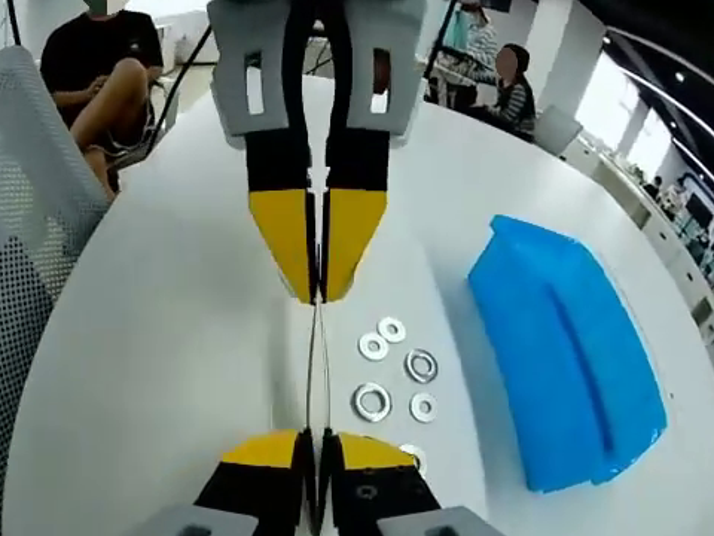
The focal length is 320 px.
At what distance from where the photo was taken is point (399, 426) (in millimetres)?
131

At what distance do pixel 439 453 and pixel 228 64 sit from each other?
18.4cm

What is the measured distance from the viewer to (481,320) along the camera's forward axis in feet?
0.636

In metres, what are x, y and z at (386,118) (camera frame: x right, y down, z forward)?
(0.011, -0.052, 0.101)

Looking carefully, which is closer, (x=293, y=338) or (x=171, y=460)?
(x=171, y=460)

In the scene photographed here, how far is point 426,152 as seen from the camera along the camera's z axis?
376mm

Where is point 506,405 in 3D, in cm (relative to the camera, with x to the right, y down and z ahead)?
(8.8, 7.6, 15.4)

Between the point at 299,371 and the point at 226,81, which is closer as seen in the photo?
the point at 226,81

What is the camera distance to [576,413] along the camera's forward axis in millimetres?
108

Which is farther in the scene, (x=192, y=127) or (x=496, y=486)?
(x=192, y=127)

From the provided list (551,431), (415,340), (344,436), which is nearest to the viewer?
(344,436)

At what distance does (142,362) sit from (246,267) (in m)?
0.079

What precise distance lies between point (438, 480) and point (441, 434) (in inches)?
0.92

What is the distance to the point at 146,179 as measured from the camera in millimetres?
203

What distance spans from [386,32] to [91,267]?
19.2 cm

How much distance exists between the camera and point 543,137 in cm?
182.1

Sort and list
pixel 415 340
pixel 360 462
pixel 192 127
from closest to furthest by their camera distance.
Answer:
1. pixel 360 462
2. pixel 415 340
3. pixel 192 127

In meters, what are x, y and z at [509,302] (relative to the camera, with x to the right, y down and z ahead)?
(0.091, 0.019, 0.171)

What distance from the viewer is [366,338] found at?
0.522ft

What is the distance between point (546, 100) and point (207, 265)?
4.314 meters

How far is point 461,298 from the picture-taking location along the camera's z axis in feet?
0.665

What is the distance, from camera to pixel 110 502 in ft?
0.217

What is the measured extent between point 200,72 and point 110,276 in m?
4.200
